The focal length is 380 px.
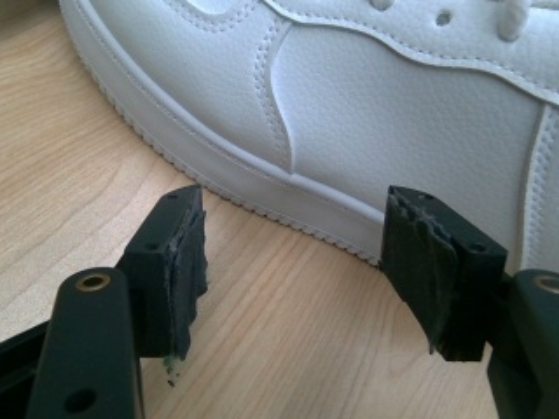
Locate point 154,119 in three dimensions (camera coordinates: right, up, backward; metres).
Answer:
(-0.047, 0.034, -0.139)

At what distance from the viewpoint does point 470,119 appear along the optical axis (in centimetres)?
11.4

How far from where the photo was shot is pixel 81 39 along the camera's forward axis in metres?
0.140

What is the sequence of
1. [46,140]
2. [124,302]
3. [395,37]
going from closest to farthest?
[124,302]
[395,37]
[46,140]

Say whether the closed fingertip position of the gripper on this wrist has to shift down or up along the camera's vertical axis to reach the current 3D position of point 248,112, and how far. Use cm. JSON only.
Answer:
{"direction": "up", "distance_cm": 3.4}

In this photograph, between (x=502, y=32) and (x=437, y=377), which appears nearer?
(x=502, y=32)

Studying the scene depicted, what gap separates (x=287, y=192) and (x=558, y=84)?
0.084 meters

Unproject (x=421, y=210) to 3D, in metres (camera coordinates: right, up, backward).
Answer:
(0.033, 0.000, -0.089)

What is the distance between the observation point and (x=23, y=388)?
0.060m

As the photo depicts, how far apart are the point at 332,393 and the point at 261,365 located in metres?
0.028

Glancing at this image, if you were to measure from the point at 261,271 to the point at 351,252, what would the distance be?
0.131ft

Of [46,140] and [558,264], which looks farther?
[46,140]

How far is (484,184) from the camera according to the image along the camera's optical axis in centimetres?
11.1

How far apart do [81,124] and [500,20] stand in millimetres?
143

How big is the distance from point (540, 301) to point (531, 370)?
12mm

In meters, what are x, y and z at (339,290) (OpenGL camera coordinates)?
(0.024, -0.032, -0.152)

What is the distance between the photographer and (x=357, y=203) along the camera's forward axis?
0.128 meters

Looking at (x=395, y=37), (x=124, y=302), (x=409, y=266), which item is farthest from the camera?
(x=395, y=37)

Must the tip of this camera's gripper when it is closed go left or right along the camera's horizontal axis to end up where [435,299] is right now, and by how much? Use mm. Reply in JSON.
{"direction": "right", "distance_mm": 30}

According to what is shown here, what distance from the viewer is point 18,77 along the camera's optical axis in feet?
0.465

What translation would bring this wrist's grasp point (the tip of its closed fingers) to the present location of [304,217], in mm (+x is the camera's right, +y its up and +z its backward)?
(6, -1, -36)

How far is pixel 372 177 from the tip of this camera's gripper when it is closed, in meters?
0.031

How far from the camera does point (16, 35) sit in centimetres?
14.9

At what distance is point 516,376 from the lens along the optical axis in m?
0.069

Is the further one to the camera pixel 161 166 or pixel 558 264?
pixel 161 166

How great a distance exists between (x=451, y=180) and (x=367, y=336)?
7.2cm

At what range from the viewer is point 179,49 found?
123 millimetres
